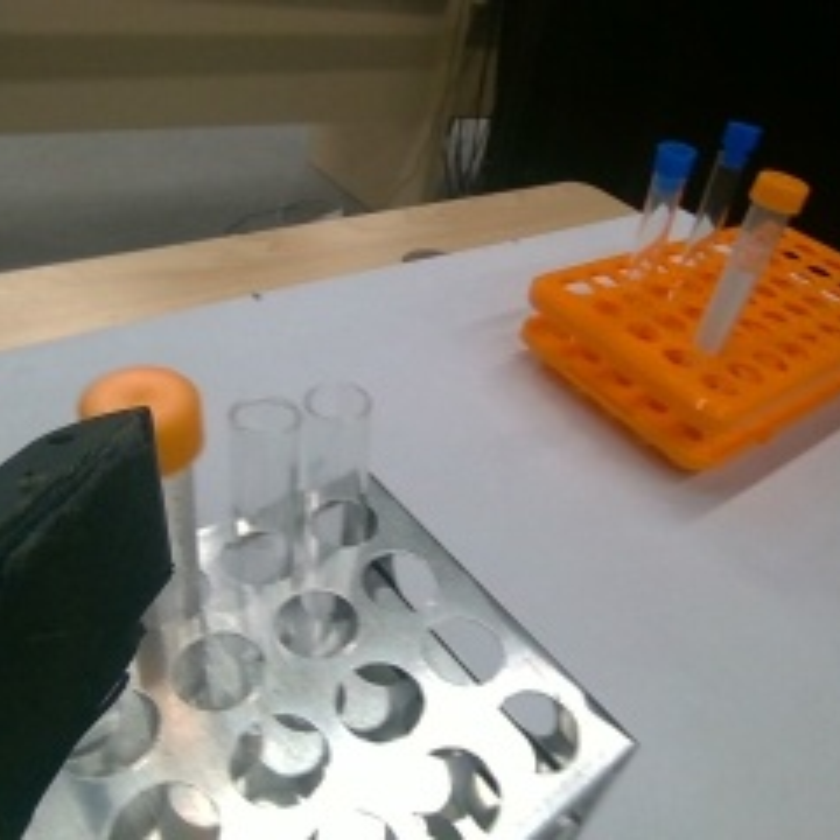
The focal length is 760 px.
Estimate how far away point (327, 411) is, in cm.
17.1
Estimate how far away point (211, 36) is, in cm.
147.4
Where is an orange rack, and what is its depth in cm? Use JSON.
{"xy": [701, 404], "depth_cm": 32.8}
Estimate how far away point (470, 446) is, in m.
0.347
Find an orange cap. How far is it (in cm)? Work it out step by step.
Pixel: (145, 386)
Edges: (103, 376), (201, 444)
Apparent span = √((201 − 103)² + (444 − 376)²) = 119 px
True span ≈ 2.2 cm
Depth = focal length × true span / apparent span = 760 × 2.2 / 119 = 14.1 cm
